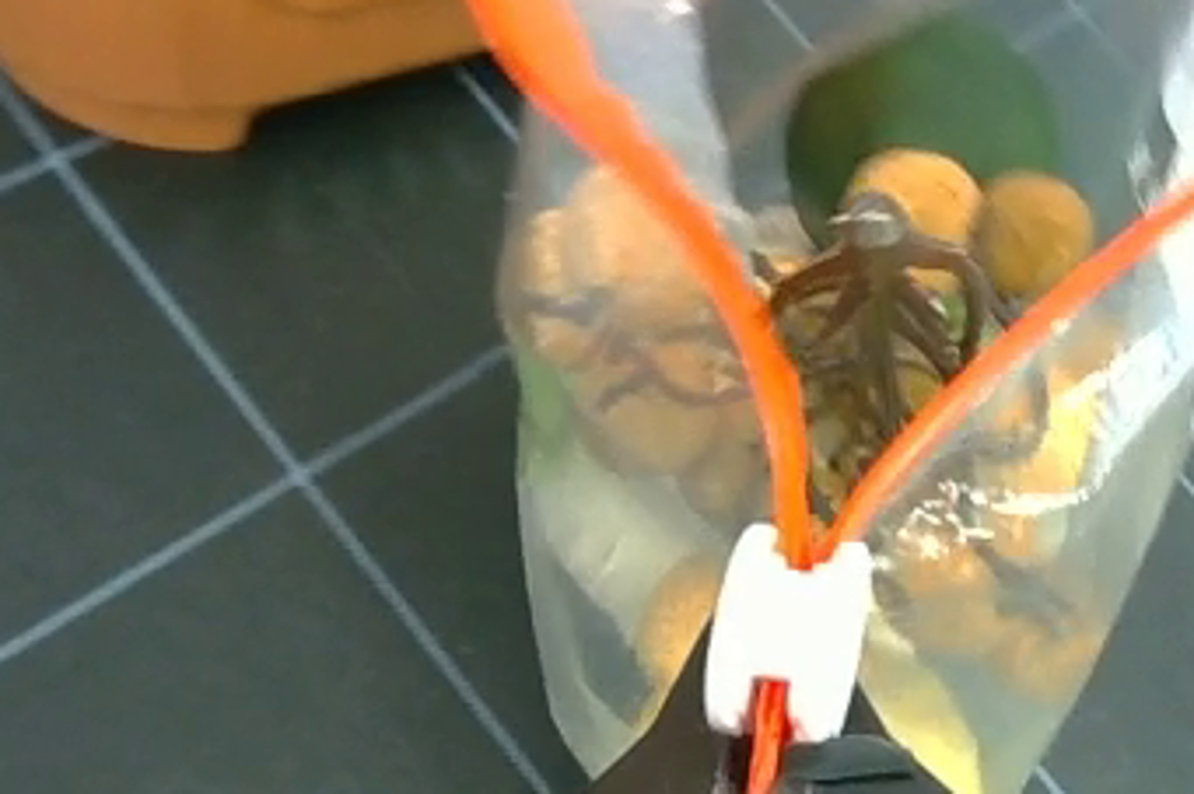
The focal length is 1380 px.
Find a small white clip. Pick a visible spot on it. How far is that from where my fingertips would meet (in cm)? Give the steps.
Where the fingertips would meet: pixel (770, 662), depth ≈ 14.9 cm
Small white clip: pixel (786, 624), depth ≈ 10.8 cm
Ahead = object depth - fingertip depth = 10.8 - 14.9 = -4.1 cm
Right of the fingertips ≈ 0.2 cm
Down from the fingertips ≈ -0.8 cm
Distance = sqrt(ahead^2 + right^2 + down^2) = sqrt((-4.1)^2 + 0.2^2 + (-0.8)^2) = 4.2 cm
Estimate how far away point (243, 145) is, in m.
0.37
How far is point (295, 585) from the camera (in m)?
0.33
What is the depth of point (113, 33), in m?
0.31
